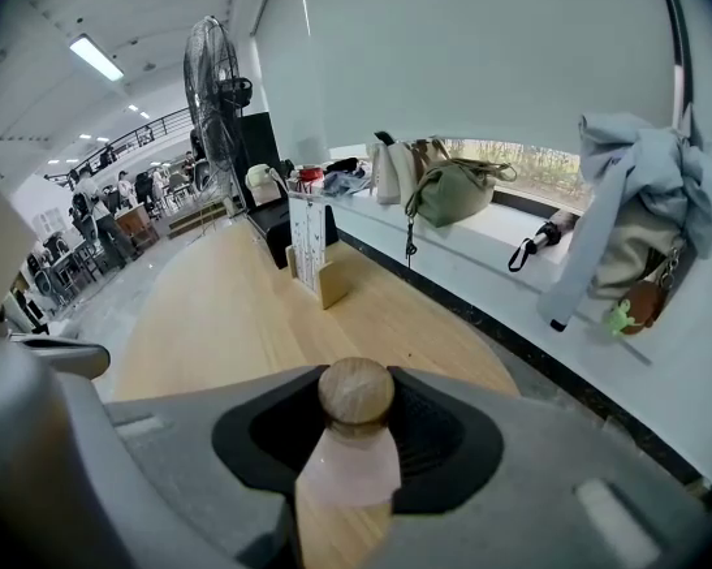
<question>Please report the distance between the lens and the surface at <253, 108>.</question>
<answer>2013 mm.</answer>
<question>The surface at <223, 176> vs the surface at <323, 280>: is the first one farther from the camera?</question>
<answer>Yes.</answer>
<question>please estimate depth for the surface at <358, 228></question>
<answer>1113 mm.</answer>
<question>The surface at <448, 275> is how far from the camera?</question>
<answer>693 mm.</answer>
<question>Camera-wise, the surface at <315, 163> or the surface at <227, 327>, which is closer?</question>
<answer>The surface at <227, 327>.</answer>
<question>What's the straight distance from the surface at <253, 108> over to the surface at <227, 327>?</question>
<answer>3345 mm.</answer>
